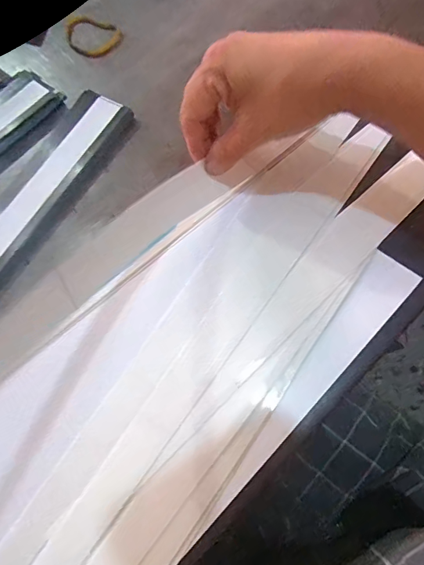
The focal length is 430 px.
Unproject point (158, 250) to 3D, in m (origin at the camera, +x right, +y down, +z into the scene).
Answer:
(-0.039, -0.023, 0.314)

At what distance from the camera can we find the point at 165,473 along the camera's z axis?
0.263 meters

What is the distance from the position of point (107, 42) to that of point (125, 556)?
41.1cm

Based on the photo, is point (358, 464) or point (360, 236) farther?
point (358, 464)

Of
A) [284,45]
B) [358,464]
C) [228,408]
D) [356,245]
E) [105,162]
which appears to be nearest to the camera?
[284,45]

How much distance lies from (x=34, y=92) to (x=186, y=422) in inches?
11.87

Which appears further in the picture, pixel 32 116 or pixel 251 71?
pixel 32 116

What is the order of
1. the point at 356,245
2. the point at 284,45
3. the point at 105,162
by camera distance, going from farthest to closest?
the point at 105,162
the point at 356,245
the point at 284,45

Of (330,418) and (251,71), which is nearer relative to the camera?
(251,71)

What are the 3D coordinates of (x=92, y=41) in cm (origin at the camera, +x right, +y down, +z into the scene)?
(-11.1, -22.4, 40.0)

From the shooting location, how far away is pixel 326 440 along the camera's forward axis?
0.407m

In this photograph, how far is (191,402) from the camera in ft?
0.904

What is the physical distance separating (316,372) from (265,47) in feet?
0.659

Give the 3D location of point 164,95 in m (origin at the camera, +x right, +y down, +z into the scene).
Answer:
(-0.040, -0.159, 0.367)

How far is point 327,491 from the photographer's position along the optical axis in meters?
0.396

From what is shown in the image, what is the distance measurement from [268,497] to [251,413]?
0.182 metres

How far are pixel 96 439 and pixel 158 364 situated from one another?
0.061 meters

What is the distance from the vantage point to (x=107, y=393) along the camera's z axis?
0.913 ft

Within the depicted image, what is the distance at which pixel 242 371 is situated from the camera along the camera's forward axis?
284 millimetres

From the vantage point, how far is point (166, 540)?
24.8 cm

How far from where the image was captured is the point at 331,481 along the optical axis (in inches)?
15.64

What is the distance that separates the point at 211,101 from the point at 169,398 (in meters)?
0.190

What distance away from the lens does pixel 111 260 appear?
1.024ft
